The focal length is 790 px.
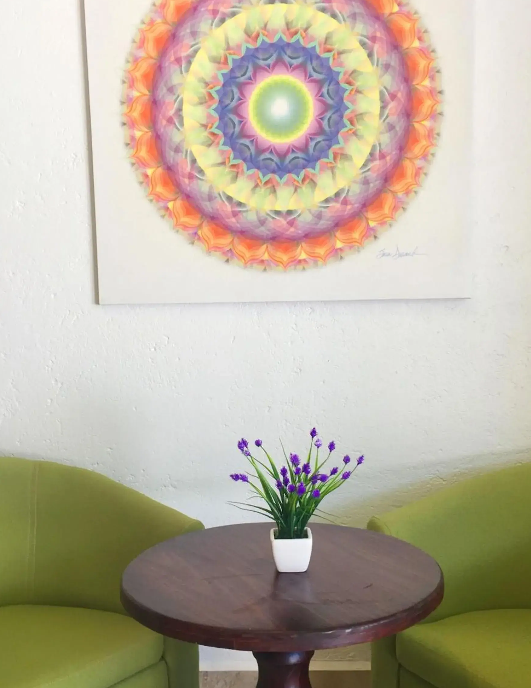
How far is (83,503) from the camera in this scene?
2.27 metres

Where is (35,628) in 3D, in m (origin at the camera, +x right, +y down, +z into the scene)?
(-0.60, 0.74, 2.04)

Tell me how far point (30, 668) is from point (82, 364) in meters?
0.98

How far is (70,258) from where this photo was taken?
2476 mm

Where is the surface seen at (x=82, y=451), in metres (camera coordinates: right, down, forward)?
(-0.58, 0.35, 2.52)

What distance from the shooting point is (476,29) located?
235 cm

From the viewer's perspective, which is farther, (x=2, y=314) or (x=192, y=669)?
(x=2, y=314)

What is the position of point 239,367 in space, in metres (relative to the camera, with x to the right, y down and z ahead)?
(-0.08, 0.08, 2.48)

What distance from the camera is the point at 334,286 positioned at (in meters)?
2.42

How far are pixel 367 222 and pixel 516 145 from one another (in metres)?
0.49

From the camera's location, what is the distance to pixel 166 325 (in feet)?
8.13

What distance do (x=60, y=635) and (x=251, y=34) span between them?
1760mm

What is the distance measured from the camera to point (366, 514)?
2491 millimetres

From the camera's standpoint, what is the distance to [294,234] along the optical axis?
2.42 m

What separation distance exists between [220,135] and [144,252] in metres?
0.42

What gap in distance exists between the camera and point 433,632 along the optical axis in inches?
76.0

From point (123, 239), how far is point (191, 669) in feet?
4.14

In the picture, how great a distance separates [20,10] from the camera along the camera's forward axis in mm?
2416

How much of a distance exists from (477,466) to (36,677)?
1.42 metres

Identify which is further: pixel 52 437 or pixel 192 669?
pixel 52 437
